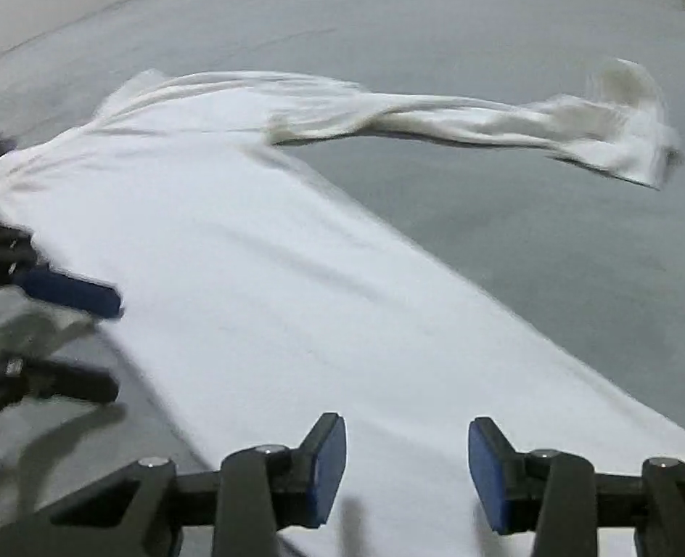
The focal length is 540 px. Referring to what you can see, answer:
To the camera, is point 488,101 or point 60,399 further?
point 488,101

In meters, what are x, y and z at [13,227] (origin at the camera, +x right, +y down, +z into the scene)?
(-0.190, -0.030, 0.267)

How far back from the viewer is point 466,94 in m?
0.441

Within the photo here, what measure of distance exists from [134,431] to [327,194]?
18.2cm

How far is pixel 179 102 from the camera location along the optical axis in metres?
0.498

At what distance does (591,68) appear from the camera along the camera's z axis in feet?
1.578

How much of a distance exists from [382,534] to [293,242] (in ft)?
0.566

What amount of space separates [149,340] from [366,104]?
0.243m

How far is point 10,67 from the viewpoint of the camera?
90.0 centimetres

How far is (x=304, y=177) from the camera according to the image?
34.9 cm

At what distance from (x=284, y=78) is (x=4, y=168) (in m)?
0.290

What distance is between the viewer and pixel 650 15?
26.77 inches

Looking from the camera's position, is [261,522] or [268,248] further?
[268,248]

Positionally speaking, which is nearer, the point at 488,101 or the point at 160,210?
the point at 160,210

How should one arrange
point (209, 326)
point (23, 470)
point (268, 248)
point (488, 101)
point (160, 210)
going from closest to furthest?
1. point (23, 470)
2. point (209, 326)
3. point (268, 248)
4. point (160, 210)
5. point (488, 101)

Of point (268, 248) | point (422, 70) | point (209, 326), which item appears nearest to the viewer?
point (209, 326)

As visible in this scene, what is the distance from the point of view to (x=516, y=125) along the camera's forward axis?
0.362 metres

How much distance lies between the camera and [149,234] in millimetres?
322

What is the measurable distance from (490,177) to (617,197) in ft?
0.266

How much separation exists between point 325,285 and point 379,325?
41 mm

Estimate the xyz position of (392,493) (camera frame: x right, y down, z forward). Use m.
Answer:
(0.016, 0.073, 0.174)

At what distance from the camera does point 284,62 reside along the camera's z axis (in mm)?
568

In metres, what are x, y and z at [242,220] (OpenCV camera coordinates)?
(-0.060, -0.035, 0.318)
